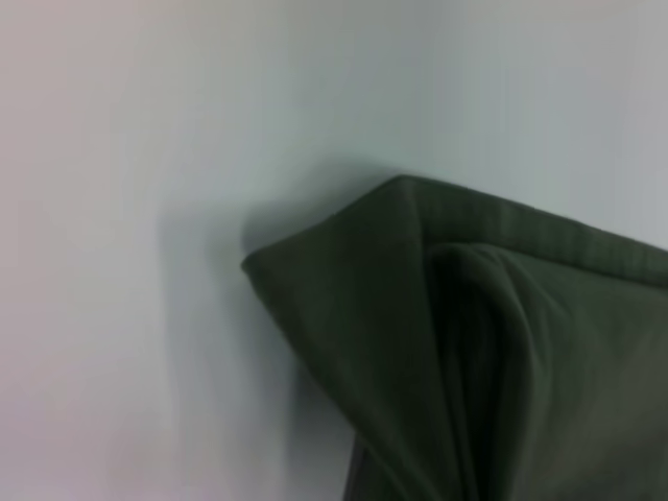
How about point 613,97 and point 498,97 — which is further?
point 613,97

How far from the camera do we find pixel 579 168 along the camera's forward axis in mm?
335

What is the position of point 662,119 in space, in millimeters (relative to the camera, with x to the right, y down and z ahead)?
(196, -79, 376)

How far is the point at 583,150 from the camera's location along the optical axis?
0.34m

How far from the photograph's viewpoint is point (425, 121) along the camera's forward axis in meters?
0.27

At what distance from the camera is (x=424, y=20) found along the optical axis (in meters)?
0.27

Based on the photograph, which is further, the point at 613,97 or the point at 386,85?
the point at 613,97

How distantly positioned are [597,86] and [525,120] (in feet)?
0.21

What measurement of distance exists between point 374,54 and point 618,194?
0.589ft

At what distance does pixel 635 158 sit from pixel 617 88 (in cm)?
4.1

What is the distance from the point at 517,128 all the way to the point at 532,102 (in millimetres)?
18

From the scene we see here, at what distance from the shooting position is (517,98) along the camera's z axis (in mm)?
305

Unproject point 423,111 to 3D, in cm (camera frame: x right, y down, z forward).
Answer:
(4.1, -6.1, 27.1)

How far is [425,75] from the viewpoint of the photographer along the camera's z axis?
27.1 cm

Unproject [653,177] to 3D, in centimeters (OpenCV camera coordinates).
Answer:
(19.0, -4.5, 37.3)

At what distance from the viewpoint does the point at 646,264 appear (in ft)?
1.17

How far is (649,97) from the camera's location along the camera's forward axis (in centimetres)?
36.8

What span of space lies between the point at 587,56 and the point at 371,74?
14.6 cm

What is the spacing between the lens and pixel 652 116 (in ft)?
1.22
